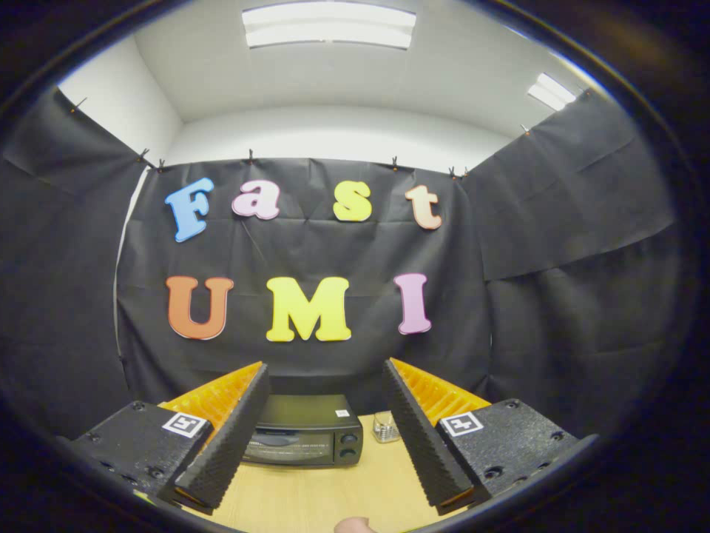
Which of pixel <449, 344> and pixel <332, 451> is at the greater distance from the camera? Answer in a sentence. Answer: That's pixel <449, 344>.
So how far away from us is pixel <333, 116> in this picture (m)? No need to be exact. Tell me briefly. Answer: Maybe 1.71m.
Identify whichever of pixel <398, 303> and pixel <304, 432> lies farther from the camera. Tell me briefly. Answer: Pixel <398, 303>, by depth.
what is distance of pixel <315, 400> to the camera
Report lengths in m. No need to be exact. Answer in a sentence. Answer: I'd estimate 0.59m.
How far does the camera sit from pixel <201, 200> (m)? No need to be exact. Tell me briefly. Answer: Somewhere near 1.04m.
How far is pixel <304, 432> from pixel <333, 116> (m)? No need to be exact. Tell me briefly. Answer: Close to 2.30m.
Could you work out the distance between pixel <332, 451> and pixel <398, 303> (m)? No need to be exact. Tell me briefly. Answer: Around 0.76m.
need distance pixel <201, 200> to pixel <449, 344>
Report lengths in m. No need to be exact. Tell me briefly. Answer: Approximately 1.48m.
